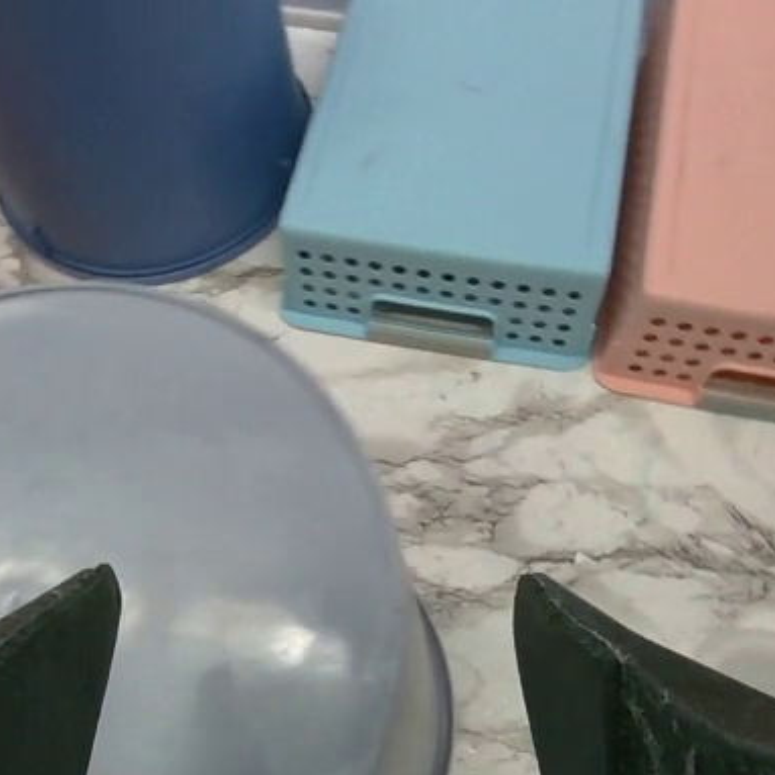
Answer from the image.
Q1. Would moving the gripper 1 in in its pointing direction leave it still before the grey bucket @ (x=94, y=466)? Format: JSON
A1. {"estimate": true}

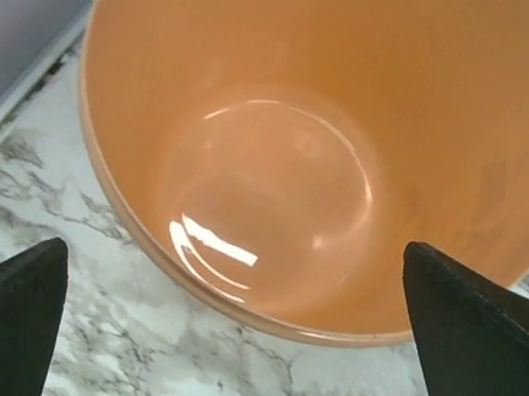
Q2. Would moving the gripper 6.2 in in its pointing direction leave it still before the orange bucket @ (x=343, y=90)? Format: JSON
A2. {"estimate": true}

